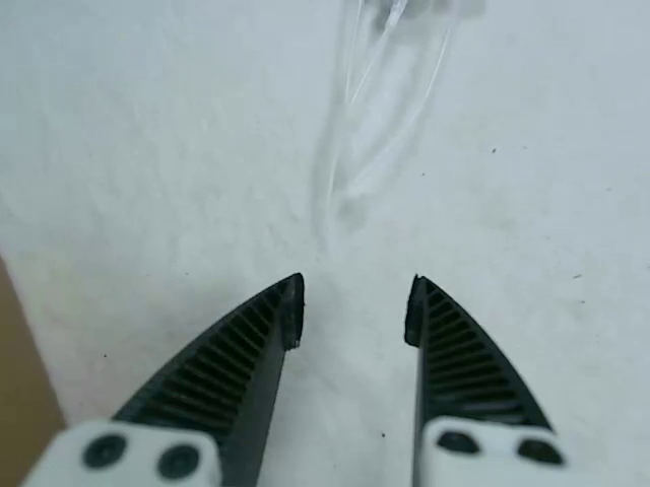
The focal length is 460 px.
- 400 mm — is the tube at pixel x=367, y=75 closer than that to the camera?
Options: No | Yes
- Yes
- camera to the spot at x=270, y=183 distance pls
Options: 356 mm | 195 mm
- 195 mm
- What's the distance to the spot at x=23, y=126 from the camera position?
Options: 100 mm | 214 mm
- 214 mm
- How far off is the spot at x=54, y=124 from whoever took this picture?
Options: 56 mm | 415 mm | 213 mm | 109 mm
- 213 mm
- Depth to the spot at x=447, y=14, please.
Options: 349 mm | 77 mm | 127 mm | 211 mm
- 211 mm
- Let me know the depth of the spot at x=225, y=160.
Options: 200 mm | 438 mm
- 200 mm
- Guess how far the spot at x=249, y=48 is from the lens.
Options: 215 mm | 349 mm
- 215 mm
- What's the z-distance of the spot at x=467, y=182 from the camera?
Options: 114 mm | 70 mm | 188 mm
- 188 mm
